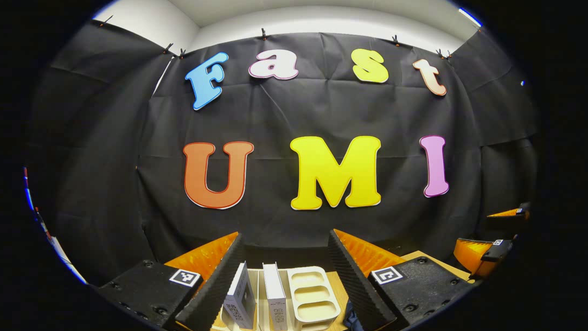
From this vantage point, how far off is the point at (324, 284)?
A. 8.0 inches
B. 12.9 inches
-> B. 12.9 inches
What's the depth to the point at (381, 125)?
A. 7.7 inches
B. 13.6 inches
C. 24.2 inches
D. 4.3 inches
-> C. 24.2 inches
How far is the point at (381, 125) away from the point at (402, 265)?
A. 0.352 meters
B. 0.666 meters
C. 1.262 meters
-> B. 0.666 meters
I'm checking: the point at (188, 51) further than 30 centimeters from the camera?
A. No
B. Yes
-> B. Yes
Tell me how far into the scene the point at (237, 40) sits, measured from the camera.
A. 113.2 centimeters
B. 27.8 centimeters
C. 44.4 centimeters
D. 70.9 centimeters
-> D. 70.9 centimeters
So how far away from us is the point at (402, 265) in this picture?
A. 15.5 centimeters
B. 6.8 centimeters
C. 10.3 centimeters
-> B. 6.8 centimeters
